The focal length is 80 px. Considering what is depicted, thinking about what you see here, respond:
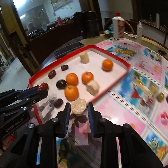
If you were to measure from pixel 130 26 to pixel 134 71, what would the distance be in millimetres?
1488

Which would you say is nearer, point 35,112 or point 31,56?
point 35,112

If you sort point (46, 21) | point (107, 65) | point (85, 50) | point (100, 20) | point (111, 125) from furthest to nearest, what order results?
point (46, 21)
point (100, 20)
point (85, 50)
point (107, 65)
point (111, 125)

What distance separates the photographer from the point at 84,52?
26.5 cm

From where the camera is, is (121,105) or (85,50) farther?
(85,50)

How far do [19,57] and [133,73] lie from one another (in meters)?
1.39

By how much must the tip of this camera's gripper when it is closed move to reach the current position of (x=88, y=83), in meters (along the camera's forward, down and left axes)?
(0.065, -0.040, -0.020)

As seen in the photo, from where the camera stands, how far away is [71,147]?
0.13m

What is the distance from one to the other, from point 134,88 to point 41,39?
126.5 centimetres

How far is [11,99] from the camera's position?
10.8cm

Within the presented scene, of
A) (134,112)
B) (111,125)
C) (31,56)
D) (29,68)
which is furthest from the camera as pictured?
(29,68)

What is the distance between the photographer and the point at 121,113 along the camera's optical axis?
160 millimetres

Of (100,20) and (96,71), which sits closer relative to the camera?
(96,71)

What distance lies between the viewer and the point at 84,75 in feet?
0.69

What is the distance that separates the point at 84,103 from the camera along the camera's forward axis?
11.5cm

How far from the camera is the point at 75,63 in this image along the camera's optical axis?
0.29 meters

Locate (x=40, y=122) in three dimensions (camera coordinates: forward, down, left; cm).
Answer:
(14.2, 8.7, 9.6)

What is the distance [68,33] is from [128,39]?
1044 millimetres

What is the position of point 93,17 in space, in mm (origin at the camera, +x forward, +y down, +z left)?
(430, -486, -80)

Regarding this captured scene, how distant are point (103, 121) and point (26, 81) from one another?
2.08 m

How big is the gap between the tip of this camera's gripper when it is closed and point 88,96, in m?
0.07

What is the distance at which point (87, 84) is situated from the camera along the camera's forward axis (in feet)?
0.63

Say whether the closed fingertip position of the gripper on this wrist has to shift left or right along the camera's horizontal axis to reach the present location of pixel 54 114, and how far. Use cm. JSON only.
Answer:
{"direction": "left", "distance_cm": 6.5}

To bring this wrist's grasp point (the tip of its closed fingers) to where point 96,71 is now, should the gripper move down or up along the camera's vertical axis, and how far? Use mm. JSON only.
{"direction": "up", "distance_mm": 76}

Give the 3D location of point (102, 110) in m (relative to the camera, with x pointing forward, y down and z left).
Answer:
(0.173, 0.062, -0.042)

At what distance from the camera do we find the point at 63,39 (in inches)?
45.01

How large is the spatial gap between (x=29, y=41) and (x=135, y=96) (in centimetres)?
130.4
